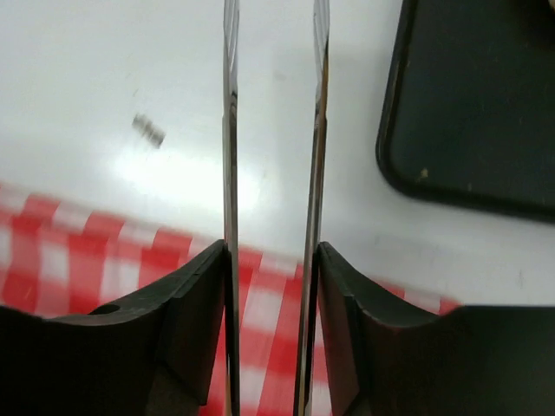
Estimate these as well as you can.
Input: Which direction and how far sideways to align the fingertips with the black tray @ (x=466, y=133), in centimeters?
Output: right by 14.5 cm
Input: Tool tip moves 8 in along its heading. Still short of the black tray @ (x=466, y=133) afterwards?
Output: no
